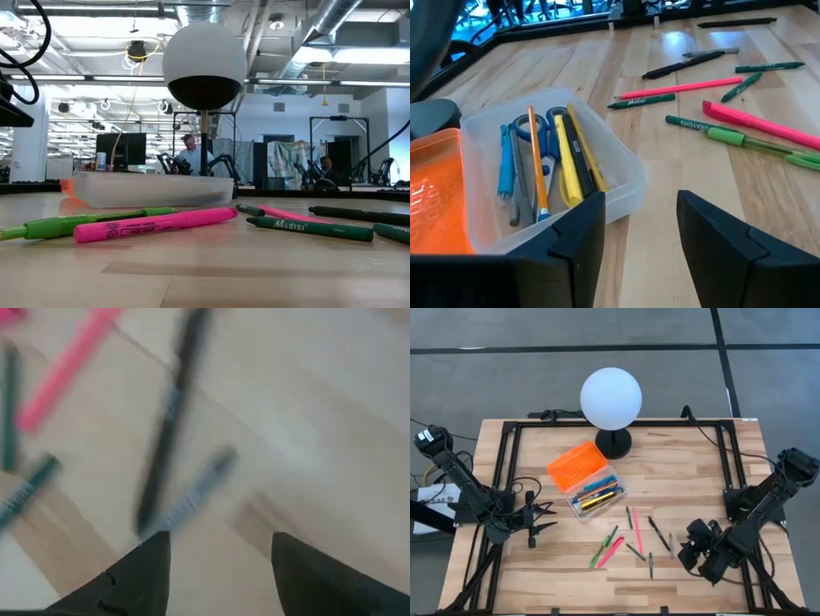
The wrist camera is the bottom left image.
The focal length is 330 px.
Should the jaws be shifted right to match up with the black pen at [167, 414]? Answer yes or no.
No

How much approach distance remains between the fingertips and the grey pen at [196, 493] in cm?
6.0

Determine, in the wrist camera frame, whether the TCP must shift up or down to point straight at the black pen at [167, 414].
up

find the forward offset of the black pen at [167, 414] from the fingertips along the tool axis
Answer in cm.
8.6

